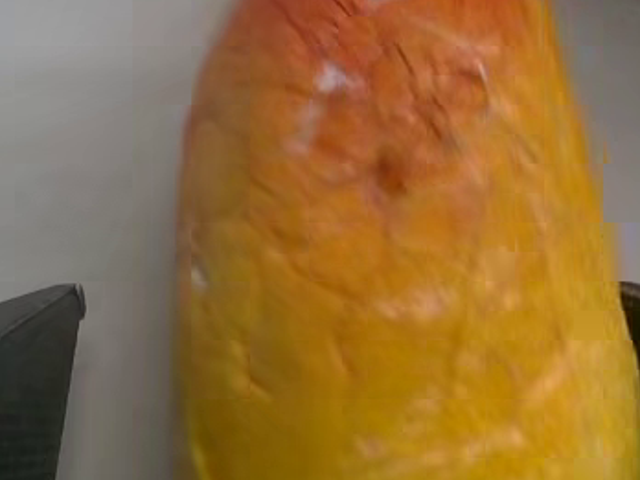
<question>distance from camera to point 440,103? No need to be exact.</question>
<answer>0.07m</answer>
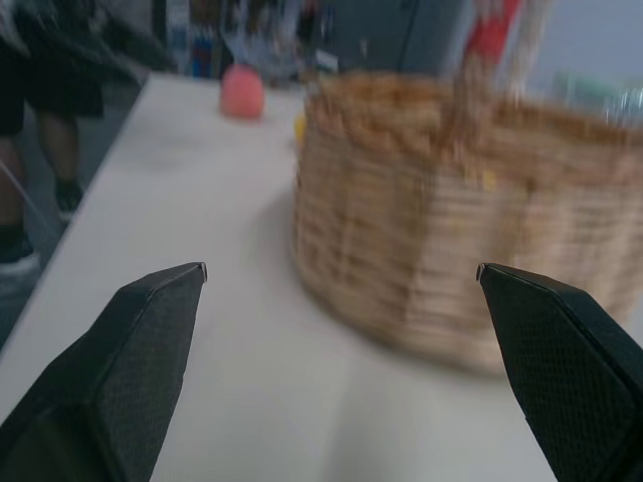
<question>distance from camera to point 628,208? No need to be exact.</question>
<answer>0.16m</answer>
